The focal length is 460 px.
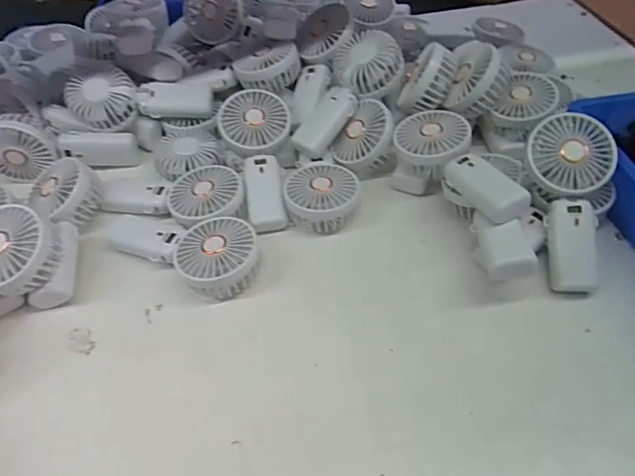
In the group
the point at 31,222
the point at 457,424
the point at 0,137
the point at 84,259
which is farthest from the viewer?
the point at 0,137

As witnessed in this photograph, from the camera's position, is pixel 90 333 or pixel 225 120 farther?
pixel 225 120

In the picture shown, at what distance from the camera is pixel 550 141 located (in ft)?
1.60

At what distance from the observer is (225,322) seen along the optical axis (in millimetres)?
477

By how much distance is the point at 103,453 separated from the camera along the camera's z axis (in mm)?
402

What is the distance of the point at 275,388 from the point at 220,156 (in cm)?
32.0

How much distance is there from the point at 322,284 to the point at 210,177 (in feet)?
0.61

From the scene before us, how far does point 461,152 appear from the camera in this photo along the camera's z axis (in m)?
0.51

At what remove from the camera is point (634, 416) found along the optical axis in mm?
384

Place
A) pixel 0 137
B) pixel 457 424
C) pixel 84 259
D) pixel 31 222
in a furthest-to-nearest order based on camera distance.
pixel 0 137 > pixel 84 259 > pixel 31 222 > pixel 457 424

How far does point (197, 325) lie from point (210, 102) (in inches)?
12.68

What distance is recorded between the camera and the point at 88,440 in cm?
41.1

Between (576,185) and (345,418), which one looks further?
(576,185)

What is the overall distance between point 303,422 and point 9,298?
33.6 centimetres

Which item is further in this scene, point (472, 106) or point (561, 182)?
point (472, 106)

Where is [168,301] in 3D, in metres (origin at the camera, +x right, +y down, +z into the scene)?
(-0.159, 0.067, 0.499)

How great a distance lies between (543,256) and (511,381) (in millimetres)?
151

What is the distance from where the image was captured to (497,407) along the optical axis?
404 mm

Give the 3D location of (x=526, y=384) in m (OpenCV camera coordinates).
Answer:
(0.189, 0.131, 0.412)

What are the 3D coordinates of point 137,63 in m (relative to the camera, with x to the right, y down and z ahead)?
(-0.255, -0.248, 0.667)

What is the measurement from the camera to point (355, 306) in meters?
0.47

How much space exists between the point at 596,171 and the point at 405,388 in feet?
1.01

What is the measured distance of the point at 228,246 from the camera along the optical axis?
1.587 feet
